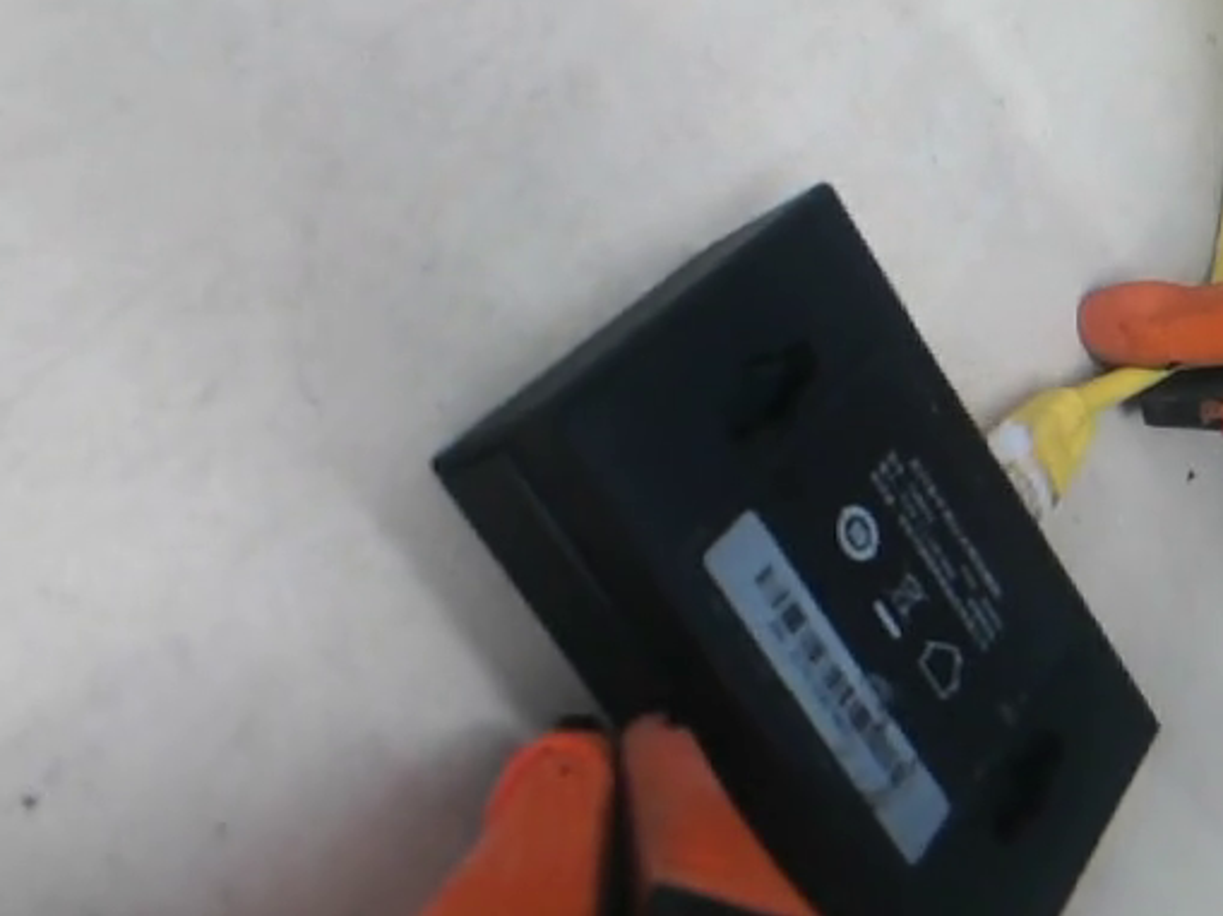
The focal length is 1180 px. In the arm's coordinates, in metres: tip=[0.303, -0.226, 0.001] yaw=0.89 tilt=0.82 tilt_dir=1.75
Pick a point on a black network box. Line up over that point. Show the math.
Black network box: pixel (810, 568)
Going straight down, the gripper lands at: (628, 803)
Gap right in the picture: about 0.008 m
Gap up in the picture: about 0.022 m
Picture right, in the arm's axes = (cos(yaw), sin(yaw)) = (cos(0.89), sin(0.89)) = (0.629, 0.777)
Picture up, in the arm's axes = (-sin(yaw), cos(yaw)) = (-0.777, 0.629)
Move = gap right * picture right + gap up * picture up = 0.008 * (0.629, 0.777) + 0.022 * (-0.777, 0.629) = (-0.012, 0.020) m
Target = tip + move = (0.303, -0.226) + (-0.012, 0.020) = (0.291, -0.206) m
Distance to move = sqrt((-0.012)^2 + 0.020^2) = 0.023 m
Already lined up (within 0.02 m)? 0.023 >= 0.02, so no
